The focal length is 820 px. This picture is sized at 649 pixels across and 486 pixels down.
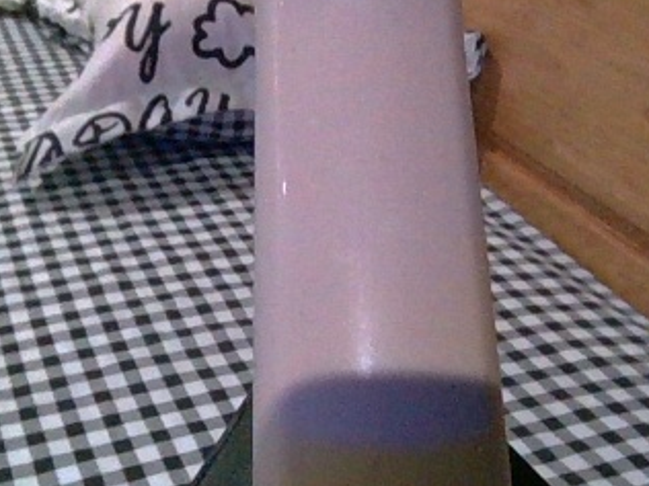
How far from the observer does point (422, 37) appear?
8.8 cm

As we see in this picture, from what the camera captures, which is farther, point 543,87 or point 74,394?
point 543,87

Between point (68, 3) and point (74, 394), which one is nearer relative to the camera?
point (74, 394)

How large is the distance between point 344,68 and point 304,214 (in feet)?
0.054

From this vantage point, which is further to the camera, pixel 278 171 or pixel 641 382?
pixel 641 382

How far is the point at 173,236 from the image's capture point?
665 mm

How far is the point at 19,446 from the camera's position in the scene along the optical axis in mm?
452

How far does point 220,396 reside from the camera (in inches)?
19.93

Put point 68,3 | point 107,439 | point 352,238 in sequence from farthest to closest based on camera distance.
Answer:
point 68,3, point 107,439, point 352,238

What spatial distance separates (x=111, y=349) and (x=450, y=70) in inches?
18.77

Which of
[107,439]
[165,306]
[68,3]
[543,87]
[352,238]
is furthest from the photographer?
[68,3]

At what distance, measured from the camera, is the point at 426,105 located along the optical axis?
85 mm

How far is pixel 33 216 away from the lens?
0.676 metres

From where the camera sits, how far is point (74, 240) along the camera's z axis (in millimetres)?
644

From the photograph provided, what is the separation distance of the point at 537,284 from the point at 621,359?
4.06 inches

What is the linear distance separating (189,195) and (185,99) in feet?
0.298

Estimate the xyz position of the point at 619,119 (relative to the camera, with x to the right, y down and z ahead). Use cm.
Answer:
(23.4, -9.8, 66.1)

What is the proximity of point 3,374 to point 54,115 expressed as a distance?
10.79 inches

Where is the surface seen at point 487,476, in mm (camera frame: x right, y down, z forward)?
(14, 20, 72)

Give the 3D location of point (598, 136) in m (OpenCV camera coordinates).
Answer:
(0.225, -0.088, 0.682)

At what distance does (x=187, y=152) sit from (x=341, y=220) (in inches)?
29.84

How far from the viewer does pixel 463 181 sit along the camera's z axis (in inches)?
3.27

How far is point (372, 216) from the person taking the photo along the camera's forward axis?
0.079 meters
